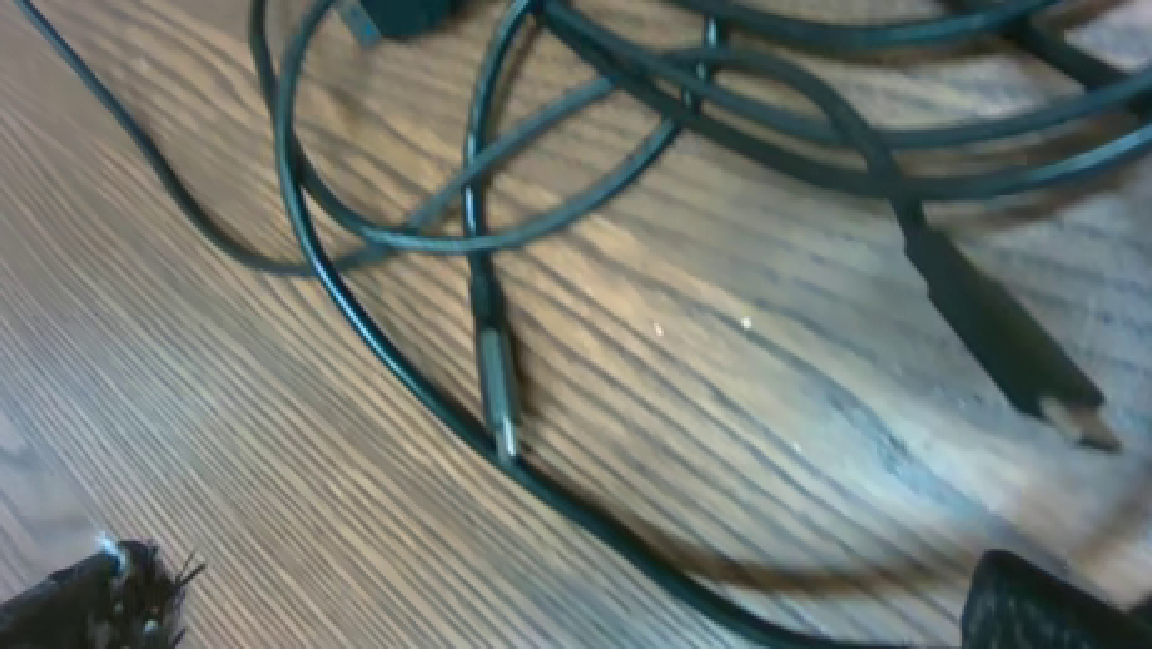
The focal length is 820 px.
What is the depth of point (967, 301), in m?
0.145
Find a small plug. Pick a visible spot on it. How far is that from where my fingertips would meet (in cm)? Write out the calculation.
Where the fingertips would meet: pixel (577, 590), depth: about 9.5 cm
Small plug: pixel (1033, 372), depth: about 13.8 cm
Ahead = object depth - fingertip depth = 13.8 - 9.5 = 4.3 cm
Right of the fingertips: about 7.8 cm
Down from the fingertips: about -2.1 cm
Straight-line distance = sqrt(ahead^2 + right^2 + down^2) = sqrt(4.3^2 + 7.8^2 + (-2.1)^2) = 9.2 cm
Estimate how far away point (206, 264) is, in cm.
25.0
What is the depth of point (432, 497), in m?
0.198
